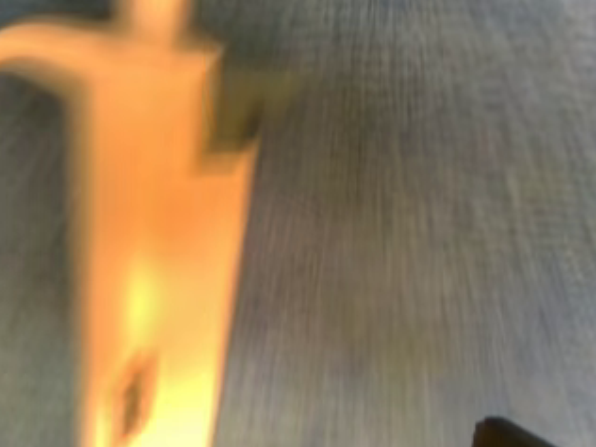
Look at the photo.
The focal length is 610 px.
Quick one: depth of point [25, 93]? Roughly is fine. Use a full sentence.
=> From the viewpoint of this photo, point [25, 93] is 5 inches away.
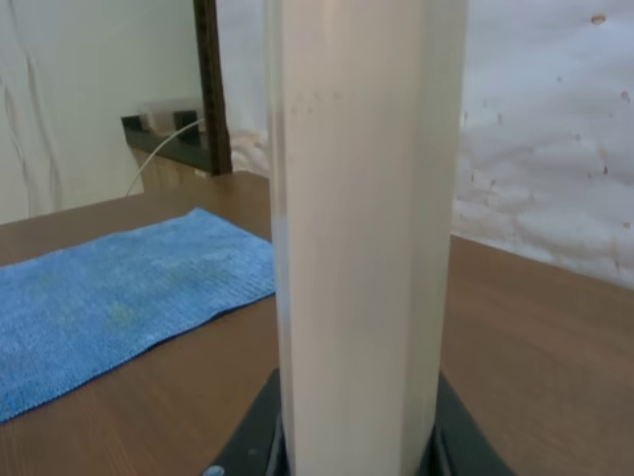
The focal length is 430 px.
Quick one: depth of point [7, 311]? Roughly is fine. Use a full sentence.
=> From the viewpoint of this photo, point [7, 311] is 18 inches away.
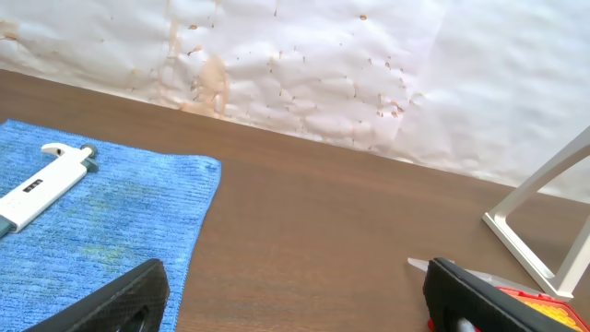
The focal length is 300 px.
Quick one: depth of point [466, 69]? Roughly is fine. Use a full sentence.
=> From the viewpoint of this photo, point [466, 69] is 23 inches away.
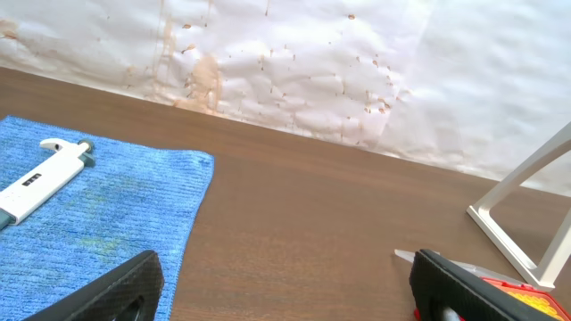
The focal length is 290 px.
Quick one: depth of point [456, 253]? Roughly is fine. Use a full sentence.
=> From the viewpoint of this photo, point [456, 253] is 16 inches away.
